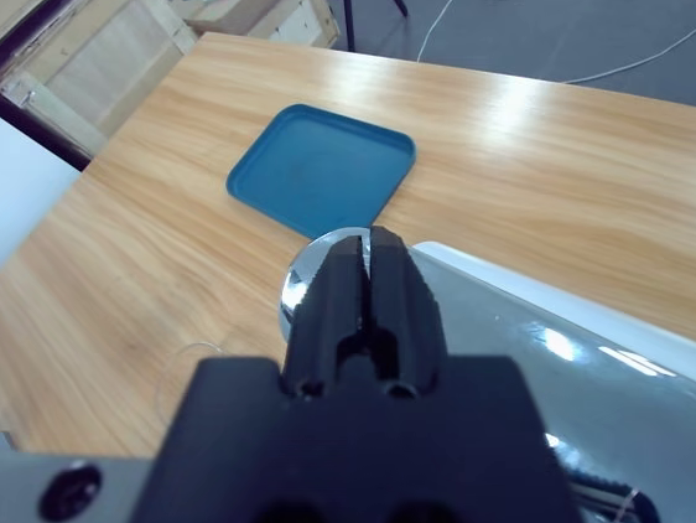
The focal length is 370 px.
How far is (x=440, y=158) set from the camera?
0.406m

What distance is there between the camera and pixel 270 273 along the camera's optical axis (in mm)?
418

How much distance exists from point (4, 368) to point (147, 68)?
687 millimetres

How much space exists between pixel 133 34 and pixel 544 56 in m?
1.373

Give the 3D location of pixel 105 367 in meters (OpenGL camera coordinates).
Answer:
(-0.289, -0.126, -0.440)

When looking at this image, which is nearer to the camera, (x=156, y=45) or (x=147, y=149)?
(x=147, y=149)

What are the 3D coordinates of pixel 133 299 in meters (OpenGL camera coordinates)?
(-0.273, -0.048, -0.472)

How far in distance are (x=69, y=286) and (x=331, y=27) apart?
135.9 centimetres

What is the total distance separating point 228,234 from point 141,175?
22.3 cm

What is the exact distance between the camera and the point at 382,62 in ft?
1.648

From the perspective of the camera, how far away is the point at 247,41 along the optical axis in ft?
2.082

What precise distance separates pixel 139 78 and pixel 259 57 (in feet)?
1.381

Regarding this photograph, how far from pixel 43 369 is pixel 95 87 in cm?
61.8

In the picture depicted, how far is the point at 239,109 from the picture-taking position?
563mm

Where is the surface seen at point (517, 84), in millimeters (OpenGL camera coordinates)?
(189, 198, -412)

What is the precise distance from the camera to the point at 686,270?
0.281 m

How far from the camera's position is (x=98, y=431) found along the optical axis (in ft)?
1.326

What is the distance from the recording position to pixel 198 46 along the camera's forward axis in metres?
0.681

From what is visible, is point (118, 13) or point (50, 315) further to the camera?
point (118, 13)

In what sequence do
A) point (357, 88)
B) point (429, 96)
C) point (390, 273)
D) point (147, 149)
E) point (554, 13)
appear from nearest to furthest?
1. point (390, 273)
2. point (429, 96)
3. point (357, 88)
4. point (147, 149)
5. point (554, 13)

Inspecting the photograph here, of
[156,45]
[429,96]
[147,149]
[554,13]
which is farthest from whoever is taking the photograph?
[554,13]

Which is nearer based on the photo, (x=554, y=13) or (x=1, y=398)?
(x=1, y=398)

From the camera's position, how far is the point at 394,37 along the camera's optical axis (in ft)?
5.663
